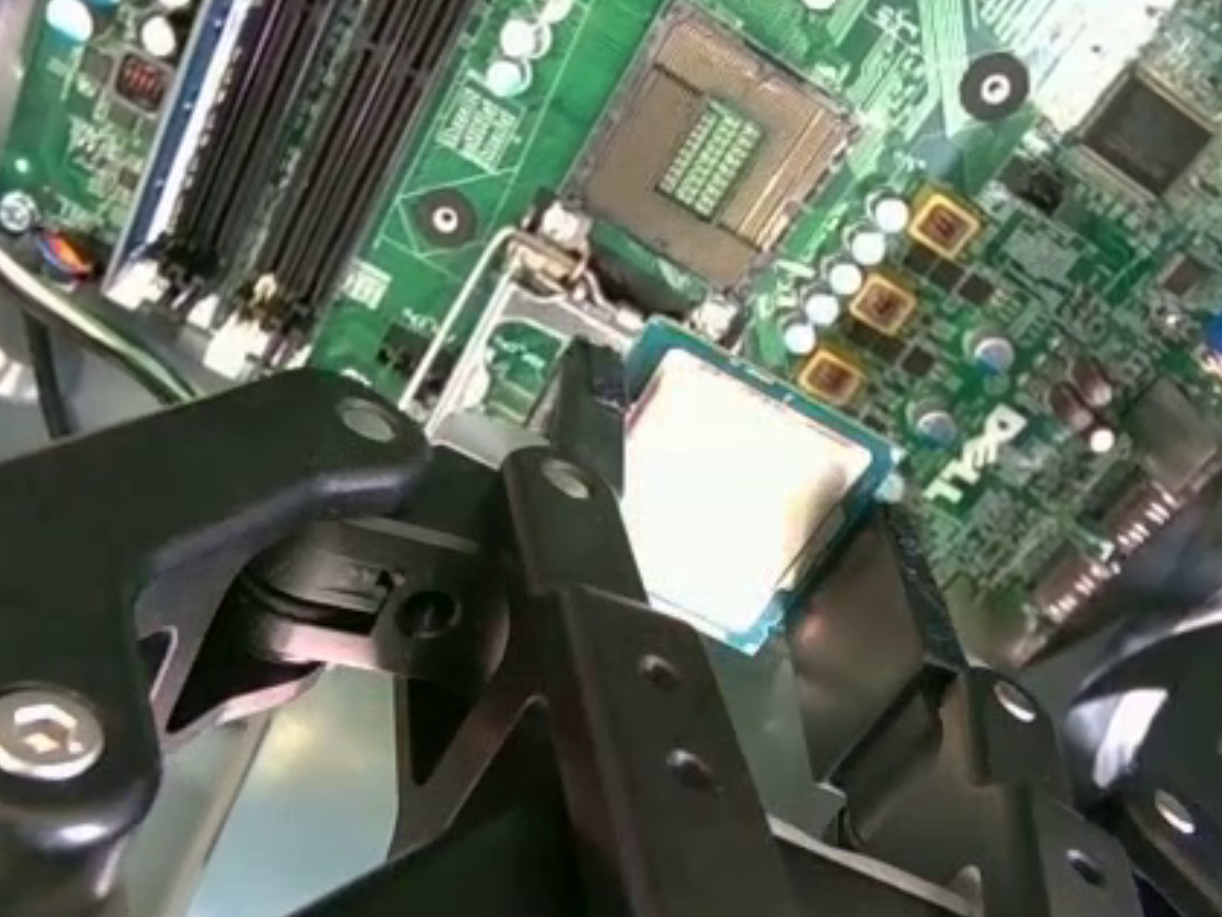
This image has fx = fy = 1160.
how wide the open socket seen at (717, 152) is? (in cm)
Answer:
3.9 cm wide.
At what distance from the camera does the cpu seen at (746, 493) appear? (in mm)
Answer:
Approximately 151 mm.
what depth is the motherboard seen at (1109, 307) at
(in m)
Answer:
The depth is 0.232 m.
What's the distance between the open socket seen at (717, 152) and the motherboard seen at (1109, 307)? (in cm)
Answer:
About 8.6 cm, straight-line.
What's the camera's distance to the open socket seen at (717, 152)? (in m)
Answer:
I'd estimate 0.217 m.
